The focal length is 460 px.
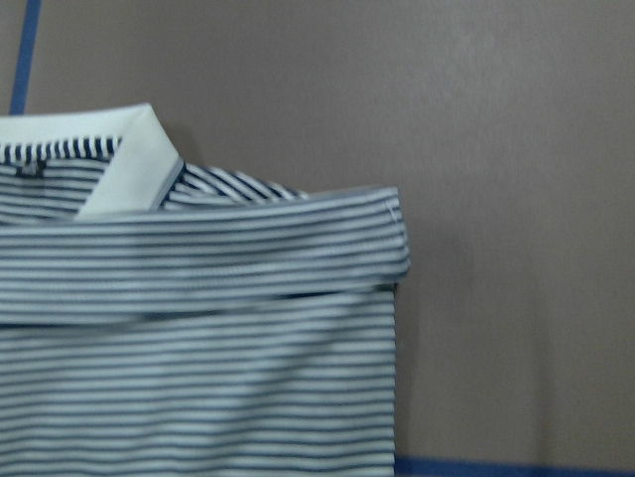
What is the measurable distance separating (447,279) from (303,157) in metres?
0.105

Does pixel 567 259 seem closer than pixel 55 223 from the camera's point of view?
Yes

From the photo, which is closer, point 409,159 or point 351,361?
point 351,361

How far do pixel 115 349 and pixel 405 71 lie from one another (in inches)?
8.86

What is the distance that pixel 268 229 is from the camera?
9.55 inches

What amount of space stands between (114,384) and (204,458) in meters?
0.062

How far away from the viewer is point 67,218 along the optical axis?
0.870ft

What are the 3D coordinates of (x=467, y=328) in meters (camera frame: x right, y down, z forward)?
(0.078, 0.048, 0.240)

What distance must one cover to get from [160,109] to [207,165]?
4.7 cm

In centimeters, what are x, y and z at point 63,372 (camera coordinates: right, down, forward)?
(-13.7, 7.3, 24.7)

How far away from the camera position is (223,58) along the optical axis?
0.278 m

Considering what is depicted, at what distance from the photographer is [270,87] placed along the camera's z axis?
27.2 cm

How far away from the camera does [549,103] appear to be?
0.841 ft

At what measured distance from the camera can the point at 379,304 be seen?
0.237 meters

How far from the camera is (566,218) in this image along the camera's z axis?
0.804ft

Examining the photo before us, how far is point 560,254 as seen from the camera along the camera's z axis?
0.242 metres

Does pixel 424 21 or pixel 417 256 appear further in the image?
pixel 424 21

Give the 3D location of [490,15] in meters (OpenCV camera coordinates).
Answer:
(0.101, -0.130, 0.269)

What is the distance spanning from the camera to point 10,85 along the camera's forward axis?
0.288 meters

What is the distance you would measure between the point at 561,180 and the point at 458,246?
0.218ft

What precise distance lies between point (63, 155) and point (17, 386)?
13.1 centimetres
